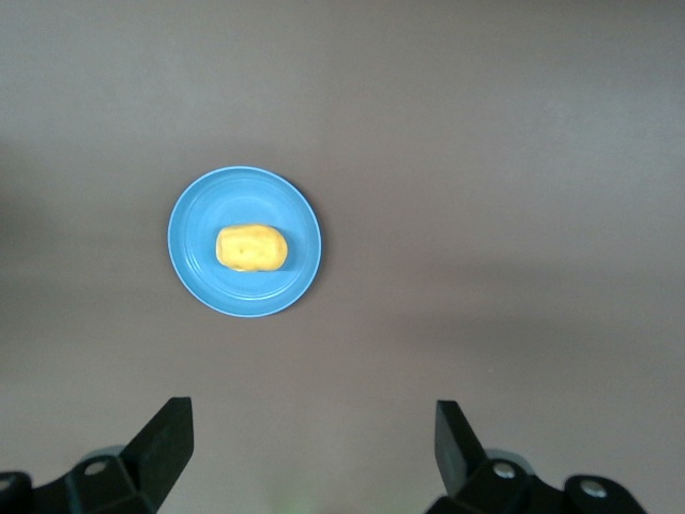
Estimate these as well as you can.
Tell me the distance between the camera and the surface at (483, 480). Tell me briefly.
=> Maybe 102 mm.
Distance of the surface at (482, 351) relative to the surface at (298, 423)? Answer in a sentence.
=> I get 287 mm.
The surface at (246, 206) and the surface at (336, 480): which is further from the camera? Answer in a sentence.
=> The surface at (336, 480) is the more distant one.
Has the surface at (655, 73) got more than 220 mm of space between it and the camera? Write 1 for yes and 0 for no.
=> 1
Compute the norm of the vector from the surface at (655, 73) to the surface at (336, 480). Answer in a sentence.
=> They're about 700 mm apart.
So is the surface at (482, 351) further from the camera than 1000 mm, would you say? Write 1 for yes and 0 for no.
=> 0
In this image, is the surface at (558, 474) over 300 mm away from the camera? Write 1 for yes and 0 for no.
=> 1
